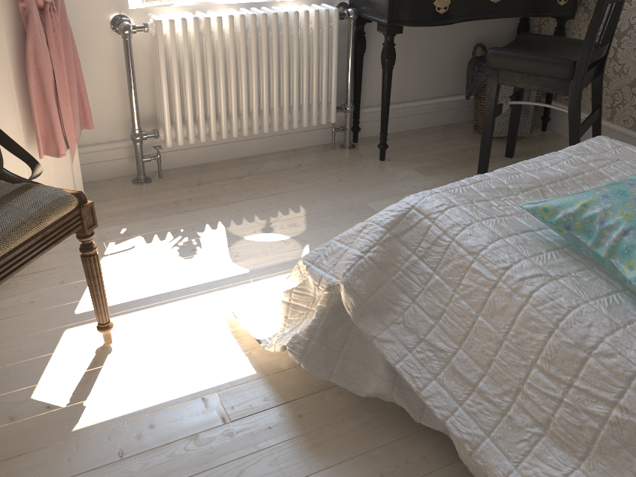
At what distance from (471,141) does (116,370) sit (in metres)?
2.17

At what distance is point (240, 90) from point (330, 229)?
78 cm

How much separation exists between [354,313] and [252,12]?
63.6 inches

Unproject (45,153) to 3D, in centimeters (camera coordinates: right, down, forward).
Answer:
(-90, -28, 223)

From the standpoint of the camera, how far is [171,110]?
2745 mm

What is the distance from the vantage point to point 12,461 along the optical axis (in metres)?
1.51

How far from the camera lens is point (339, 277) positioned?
1.54 metres

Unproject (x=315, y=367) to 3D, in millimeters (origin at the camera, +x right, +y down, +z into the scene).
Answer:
(-5, 298, 1570)

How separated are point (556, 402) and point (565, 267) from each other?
0.87 ft

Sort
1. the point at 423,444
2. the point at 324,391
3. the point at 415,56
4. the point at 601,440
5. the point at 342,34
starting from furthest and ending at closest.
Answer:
the point at 415,56
the point at 342,34
the point at 324,391
the point at 423,444
the point at 601,440

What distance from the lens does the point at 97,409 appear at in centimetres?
165

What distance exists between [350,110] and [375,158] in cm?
26

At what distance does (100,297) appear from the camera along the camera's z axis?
5.86ft

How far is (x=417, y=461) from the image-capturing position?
4.95 feet

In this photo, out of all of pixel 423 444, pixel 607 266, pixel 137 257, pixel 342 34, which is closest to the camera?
pixel 607 266

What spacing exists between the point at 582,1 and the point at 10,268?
2819mm

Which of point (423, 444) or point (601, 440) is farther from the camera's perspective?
point (423, 444)

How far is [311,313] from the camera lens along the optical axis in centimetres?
170

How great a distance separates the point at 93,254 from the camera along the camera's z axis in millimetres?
1734

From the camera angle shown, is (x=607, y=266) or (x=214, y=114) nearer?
(x=607, y=266)

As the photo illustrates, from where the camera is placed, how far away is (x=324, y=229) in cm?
246

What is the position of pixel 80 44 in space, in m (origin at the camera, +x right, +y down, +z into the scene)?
(-0.92, -0.75, 2.55)

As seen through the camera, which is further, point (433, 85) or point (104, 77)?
point (433, 85)
